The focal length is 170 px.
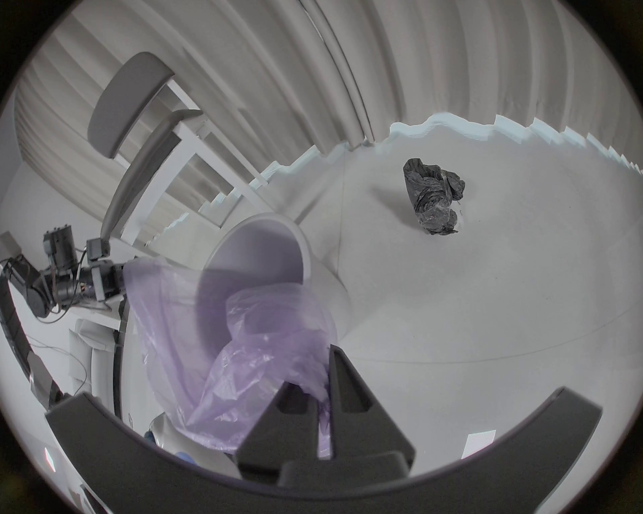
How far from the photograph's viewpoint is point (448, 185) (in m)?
0.233

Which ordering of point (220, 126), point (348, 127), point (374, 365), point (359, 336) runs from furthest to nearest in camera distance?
point (220, 126) → point (348, 127) → point (359, 336) → point (374, 365)

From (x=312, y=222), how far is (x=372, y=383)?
45.6 cm

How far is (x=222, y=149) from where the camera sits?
63.1cm

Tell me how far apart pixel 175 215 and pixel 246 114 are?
1.326 metres

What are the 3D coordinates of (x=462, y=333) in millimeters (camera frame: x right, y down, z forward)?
(266, 143, 253)

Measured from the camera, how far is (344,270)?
42.2 cm

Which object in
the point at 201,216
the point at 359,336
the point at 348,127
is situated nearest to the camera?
the point at 359,336

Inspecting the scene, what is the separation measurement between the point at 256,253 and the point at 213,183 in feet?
2.527

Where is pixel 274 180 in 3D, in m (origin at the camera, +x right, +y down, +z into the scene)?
(-0.221, -0.360, 0.759)

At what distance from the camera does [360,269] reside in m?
0.405

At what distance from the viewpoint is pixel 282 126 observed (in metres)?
0.580

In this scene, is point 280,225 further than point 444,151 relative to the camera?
No

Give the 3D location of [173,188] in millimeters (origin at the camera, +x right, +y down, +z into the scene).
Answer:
(-965, -448, 871)

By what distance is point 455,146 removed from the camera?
412 millimetres

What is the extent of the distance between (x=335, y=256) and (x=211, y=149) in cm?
38.6

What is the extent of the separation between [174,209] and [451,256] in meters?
1.862

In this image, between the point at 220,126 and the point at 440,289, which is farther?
the point at 220,126

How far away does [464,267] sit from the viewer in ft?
0.975

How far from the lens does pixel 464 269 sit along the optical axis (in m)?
0.296

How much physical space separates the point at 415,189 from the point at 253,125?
0.654 metres

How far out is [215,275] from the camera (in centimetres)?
27.8

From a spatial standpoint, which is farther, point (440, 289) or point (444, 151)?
point (444, 151)
